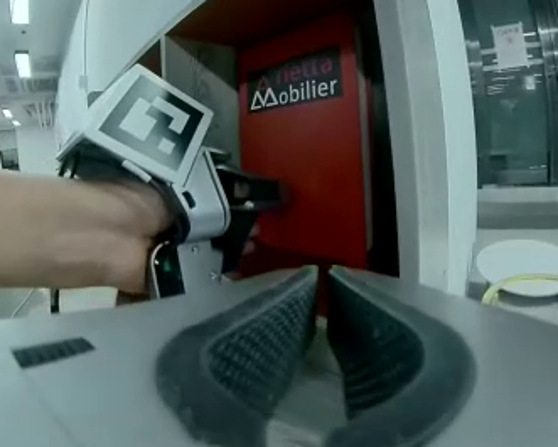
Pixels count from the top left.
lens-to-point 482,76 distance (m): 1.71
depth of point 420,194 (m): 0.12
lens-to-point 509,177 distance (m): 1.96
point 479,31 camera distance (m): 1.51
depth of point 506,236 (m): 1.89
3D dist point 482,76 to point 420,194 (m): 2.82
